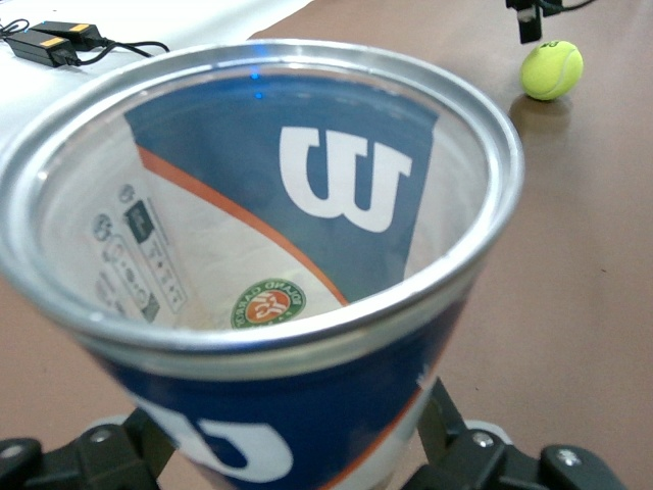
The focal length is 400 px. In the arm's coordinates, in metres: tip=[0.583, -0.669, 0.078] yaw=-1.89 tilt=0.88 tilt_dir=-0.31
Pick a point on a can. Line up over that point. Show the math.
Can: at (259, 224)
Spot straight below the gripper: (314, 461)
Error right in the picture ≈ -0.018 m
Error up in the picture ≈ 0.058 m
Picture right, in the arm's axes = (cos(yaw), sin(yaw)) = (cos(-1.89), sin(-1.89)) = (-0.314, -0.949)
Picture up, in the arm's axes = (-sin(yaw), cos(yaw)) = (0.949, -0.314)
Move = error right · picture right + error up · picture up = -0.018 · (-0.314, -0.949) + 0.058 · (0.949, -0.314) = (0.061, -0.001) m
New position = tip + move = (0.583, -0.669) + (0.061, -0.001) = (0.644, -0.670) m
Length of the move = √(0.061² + (-0.001)²) = 0.061 m
Lined up already (within 0.02 m)? 0.061 ≥ 0.02, so no
